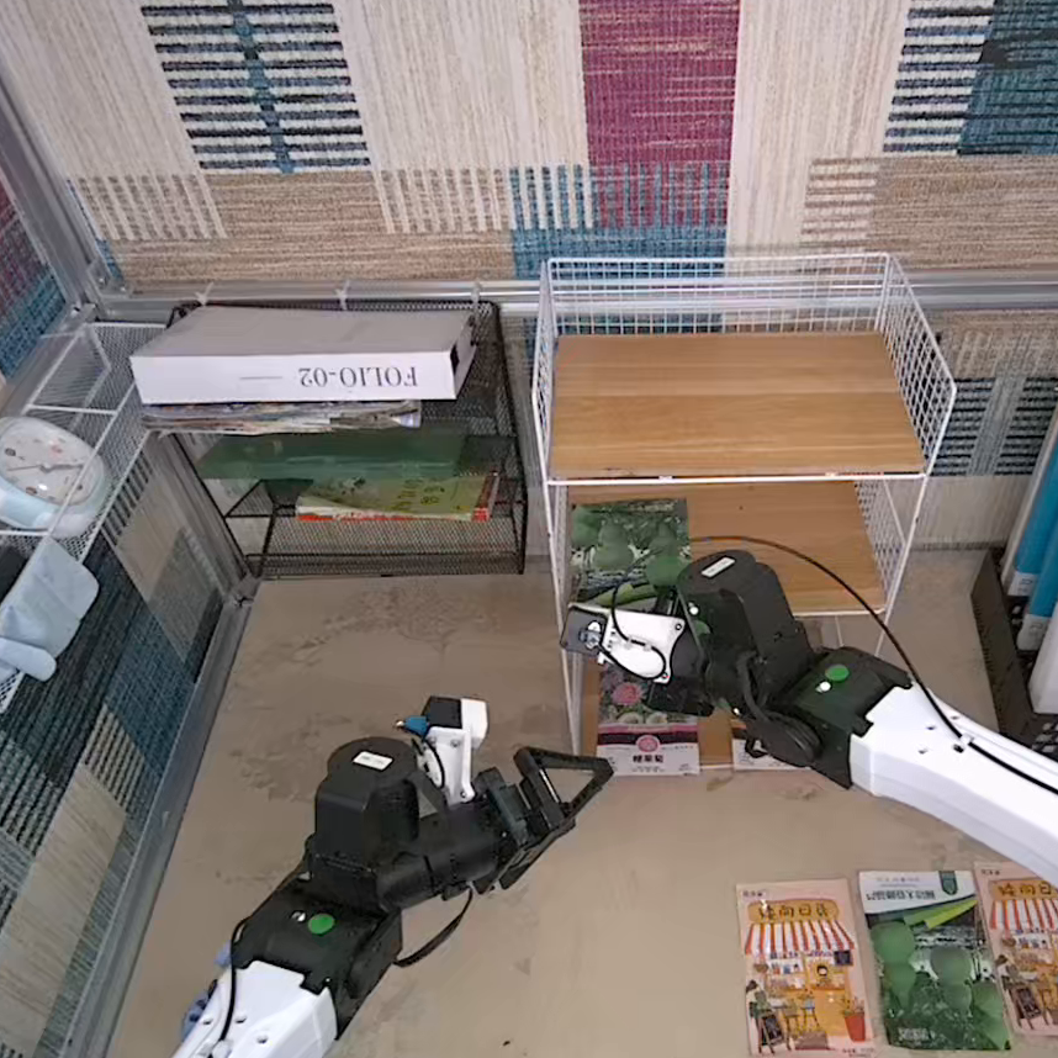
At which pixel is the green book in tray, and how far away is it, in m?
(340, 455), 0.971 m
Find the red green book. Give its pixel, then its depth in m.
(403, 497), 1.023 m
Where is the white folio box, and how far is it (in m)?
(430, 349), 0.803 m
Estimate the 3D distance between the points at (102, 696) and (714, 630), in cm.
70.9
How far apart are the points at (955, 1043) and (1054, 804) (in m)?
0.428
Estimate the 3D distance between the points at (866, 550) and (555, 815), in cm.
41.9
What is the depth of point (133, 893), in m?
1.003
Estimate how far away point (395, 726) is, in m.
1.077
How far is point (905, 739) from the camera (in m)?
0.565
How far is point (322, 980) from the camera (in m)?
0.539
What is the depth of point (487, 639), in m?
1.165
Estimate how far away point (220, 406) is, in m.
0.812
